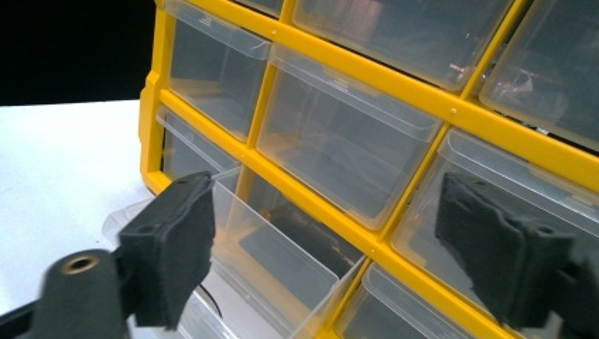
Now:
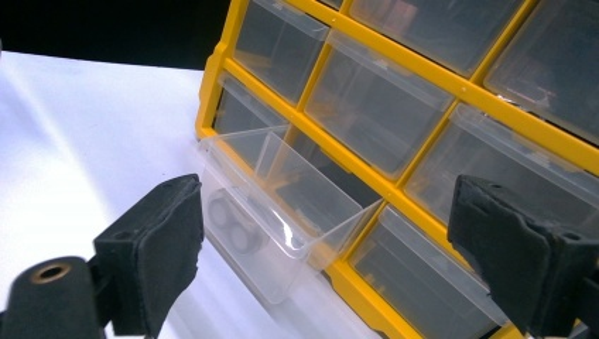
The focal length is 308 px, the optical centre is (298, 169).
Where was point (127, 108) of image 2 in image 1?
[58, 158]
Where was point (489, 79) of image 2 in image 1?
[487, 92]
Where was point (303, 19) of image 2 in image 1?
[237, 34]
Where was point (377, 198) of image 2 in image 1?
[359, 256]
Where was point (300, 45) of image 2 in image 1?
[240, 67]
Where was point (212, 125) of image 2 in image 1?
[160, 167]
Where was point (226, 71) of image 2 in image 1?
[163, 105]
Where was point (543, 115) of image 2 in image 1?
[570, 136]
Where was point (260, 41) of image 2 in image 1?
[195, 66]
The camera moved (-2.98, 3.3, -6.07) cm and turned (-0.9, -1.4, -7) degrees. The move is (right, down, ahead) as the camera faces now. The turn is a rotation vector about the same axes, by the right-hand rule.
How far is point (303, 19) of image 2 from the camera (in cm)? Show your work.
Match in image 1: (237, 34)
Lens distortion: small
With the camera's turn undone = (237, 34) rotated by (0.9, 1.4, 7) degrees = (262, 23)
Parallax in x = 262 - 303 = -41 px
Pixels from centre = 262 - 298 = -36 px
Depth = (focal length · move right - pixels from centre · move ahead) / parallax = (308 · (-2.98) - (-36) · (-6.07)) / (-41) = (-917.84 - 218.52) / (-41) = -1136.36 / (-41) = 27.7 cm
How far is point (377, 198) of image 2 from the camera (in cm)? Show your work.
Match in image 1: (359, 256)
Lens distortion: small
With the camera's turn undone = (359, 256) rotated by (0.9, 1.4, 7) degrees = (356, 258)
Parallax in y = 258 - 198 = 60 px
Pixels from centre = 258 - 169 = 89 px
Depth = (focal length · move down - pixels from centre · move ahead) / parallax = (308 · 3.3 - 89 · (-6.07)) / 60 = (1016.4 - (-540.23)) / 60 = 1556.63 / 60 = 25.9 cm
